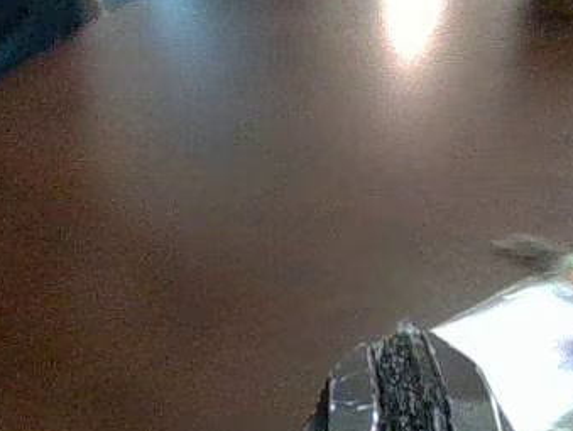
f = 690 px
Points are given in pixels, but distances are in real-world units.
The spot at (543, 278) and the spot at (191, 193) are 17.7 cm apart.
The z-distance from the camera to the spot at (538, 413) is 22.9 cm.
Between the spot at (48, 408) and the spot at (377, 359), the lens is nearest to the spot at (377, 359).
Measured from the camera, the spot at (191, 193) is 36.1 cm away.
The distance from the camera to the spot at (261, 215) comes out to 34.1 cm.
